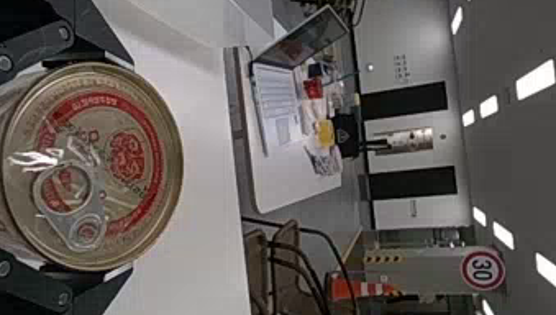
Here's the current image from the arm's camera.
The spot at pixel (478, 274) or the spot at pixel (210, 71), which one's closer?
the spot at pixel (210, 71)
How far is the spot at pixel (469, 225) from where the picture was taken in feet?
~23.0 feet
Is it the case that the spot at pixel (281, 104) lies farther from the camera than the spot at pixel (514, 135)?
no
